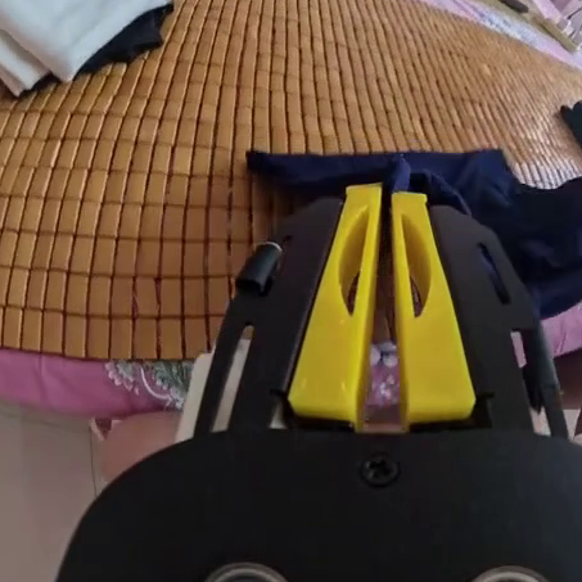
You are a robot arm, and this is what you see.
Between the point at [492, 8] and the point at [242, 76], what's closest to the camera?

The closer one is the point at [242, 76].

Can you tell how far the point at [497, 109] is from the camera?

Roughly 71.2 centimetres from the viewpoint.

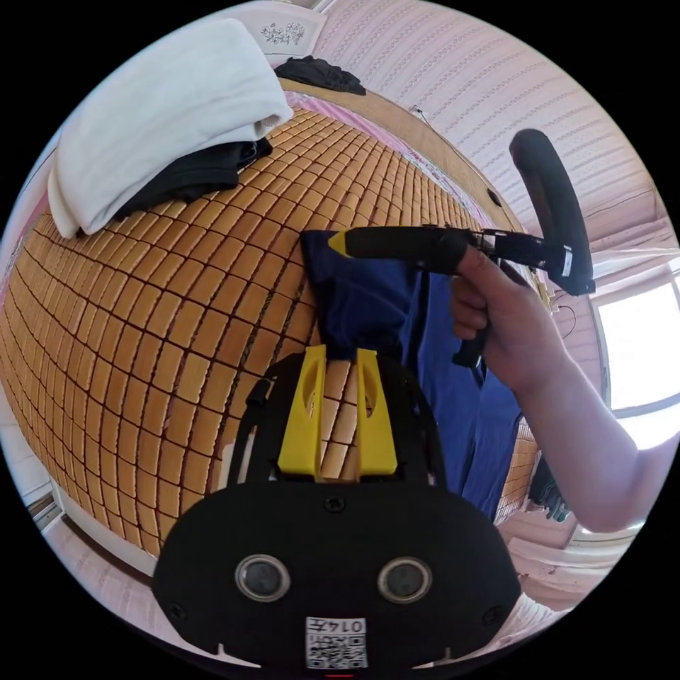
Between the point at [278, 203] and the point at [370, 472], what's closest to the camera?

The closer one is the point at [370, 472].

Can you tell how far the point at [278, 426] is from the camera?

Roughly 7.3 centimetres from the viewpoint.

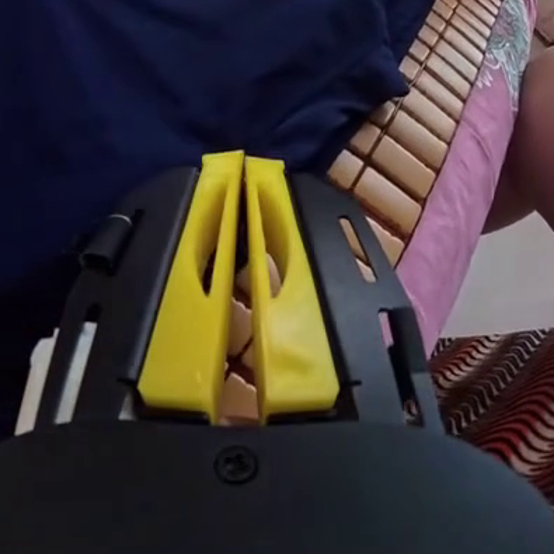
Between the point at [233, 442] and the point at [300, 93], what's closest to the camera?

The closer one is the point at [233, 442].

Can you tell how far the point at [448, 285] is from the camera?

Roughly 27.4 centimetres from the viewpoint.

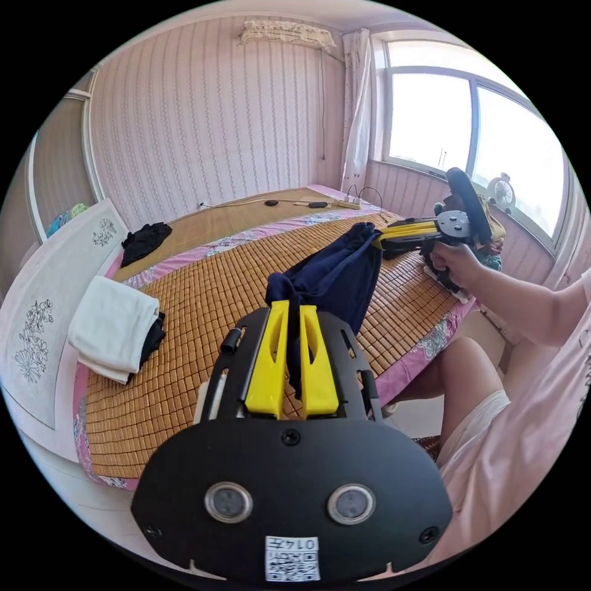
Between the point at [389, 311] and the point at [161, 252], what's closest to the camera?

The closer one is the point at [389, 311].

Can you tell how far the point at [415, 298] is from the camera?

Roughly 67.0 centimetres from the viewpoint.

